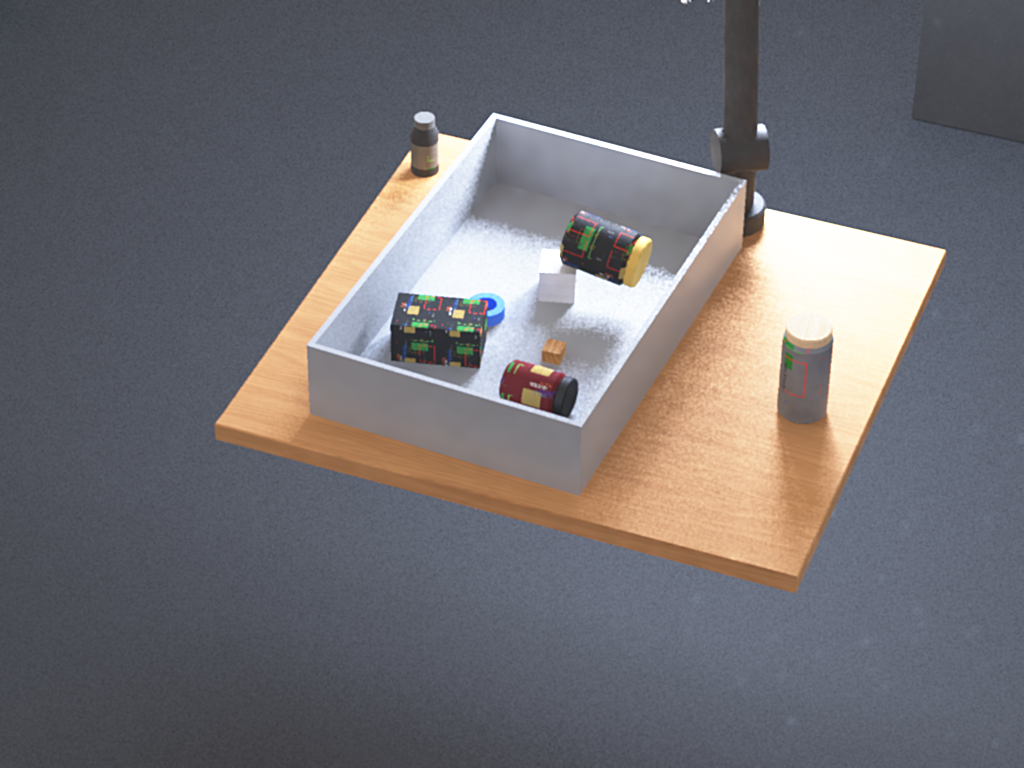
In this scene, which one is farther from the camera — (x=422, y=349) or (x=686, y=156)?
(x=686, y=156)

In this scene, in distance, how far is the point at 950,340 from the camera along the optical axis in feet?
17.677

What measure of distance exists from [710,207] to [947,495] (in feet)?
3.119

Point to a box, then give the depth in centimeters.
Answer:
(438, 330), 412.6 centimeters

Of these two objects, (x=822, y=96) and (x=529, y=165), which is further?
(x=822, y=96)

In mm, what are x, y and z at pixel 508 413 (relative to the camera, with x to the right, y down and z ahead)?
(-5, 39, 3928)

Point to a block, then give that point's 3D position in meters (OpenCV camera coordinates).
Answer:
[553,351], at (0.058, -0.045, 4.160)

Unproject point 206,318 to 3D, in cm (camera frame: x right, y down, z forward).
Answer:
(-55.2, -11.8, 542.0)

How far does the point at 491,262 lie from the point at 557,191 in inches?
7.29

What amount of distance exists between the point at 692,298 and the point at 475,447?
427 mm

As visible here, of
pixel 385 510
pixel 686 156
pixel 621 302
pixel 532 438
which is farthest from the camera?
pixel 686 156

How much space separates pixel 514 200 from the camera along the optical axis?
14.647 ft

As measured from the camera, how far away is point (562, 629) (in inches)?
189.43

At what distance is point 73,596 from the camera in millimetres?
4861

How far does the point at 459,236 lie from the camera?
14.419 ft

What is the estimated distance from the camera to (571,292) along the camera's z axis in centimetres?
426.2

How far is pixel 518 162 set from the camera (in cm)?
445.8

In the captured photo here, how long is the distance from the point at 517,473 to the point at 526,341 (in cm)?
28.4

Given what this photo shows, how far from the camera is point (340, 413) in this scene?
13.329 feet
